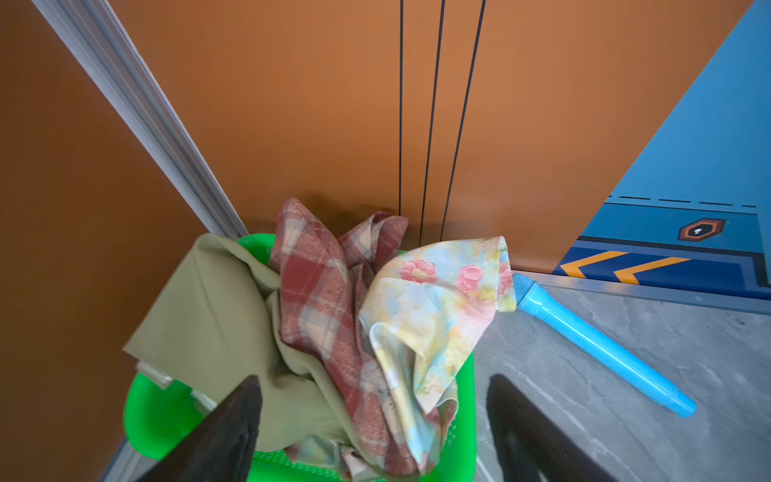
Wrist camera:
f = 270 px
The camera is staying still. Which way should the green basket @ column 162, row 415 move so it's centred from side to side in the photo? right
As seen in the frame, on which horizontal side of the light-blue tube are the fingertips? left
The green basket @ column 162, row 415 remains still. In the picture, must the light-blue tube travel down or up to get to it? down
